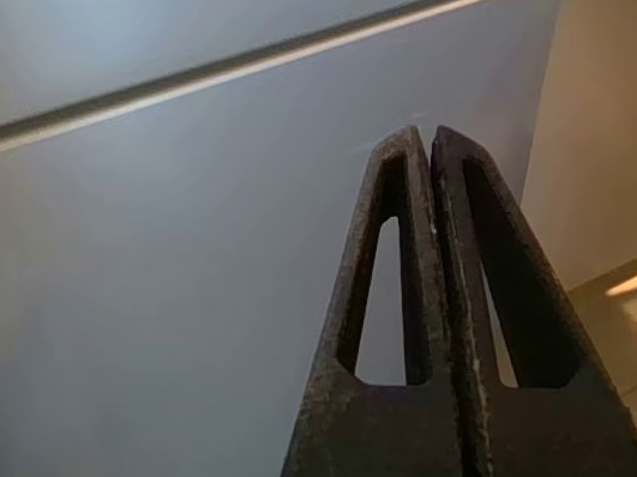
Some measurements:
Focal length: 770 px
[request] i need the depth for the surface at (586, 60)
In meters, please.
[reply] 0.859
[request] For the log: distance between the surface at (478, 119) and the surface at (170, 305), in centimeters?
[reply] 33.9
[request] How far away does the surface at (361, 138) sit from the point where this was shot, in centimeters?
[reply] 68.5
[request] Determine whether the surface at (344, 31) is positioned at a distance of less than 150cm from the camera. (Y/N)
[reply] Y.
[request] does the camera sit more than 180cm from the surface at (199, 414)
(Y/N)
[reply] N.
